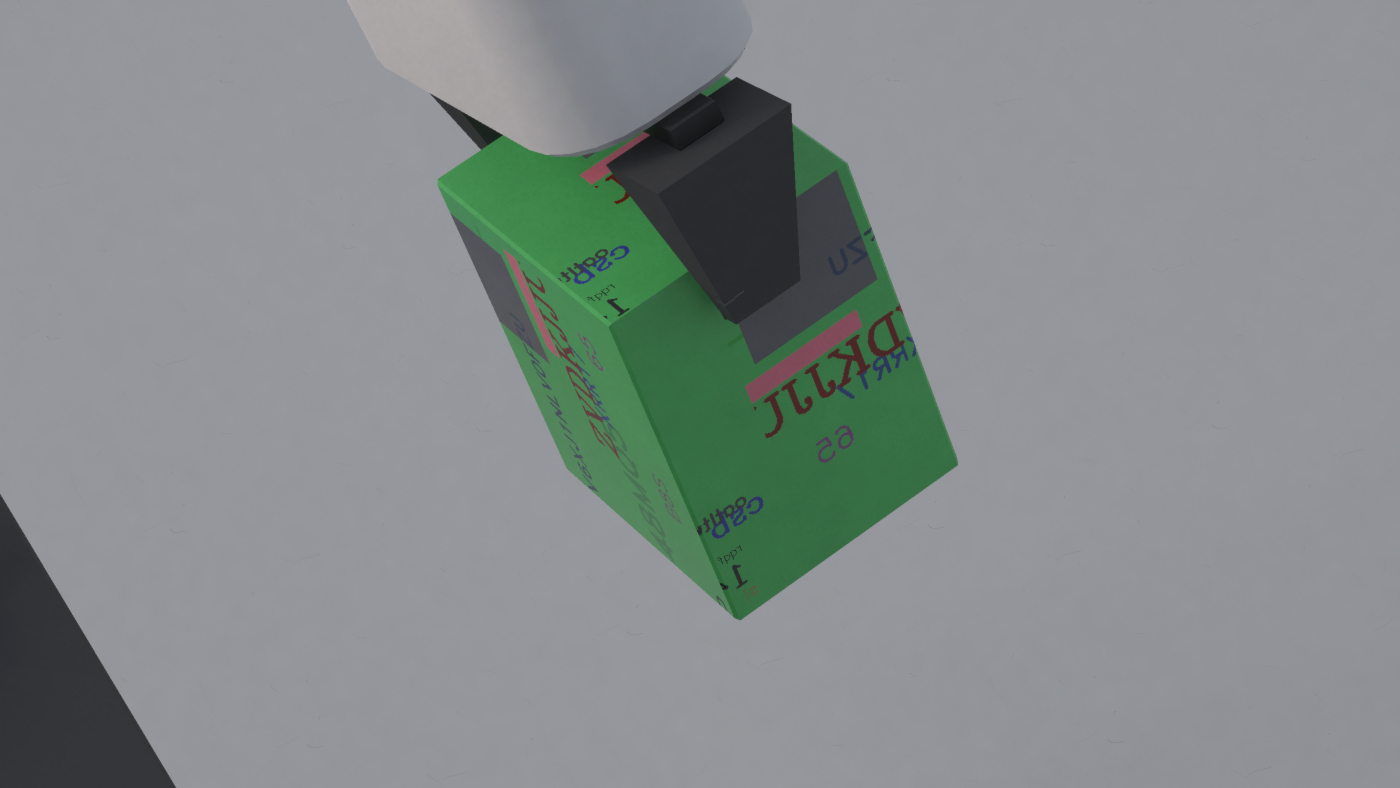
Checking the box located at [696, 387] against pixel [519, 380], the farther from the camera turns out to be pixel [519, 380].
Measured in 3D, the distance from the box located at [696, 387] to pixel [519, 380] is 1.95 m.
Pixel [259, 18] sits 3.20 m from the camera.
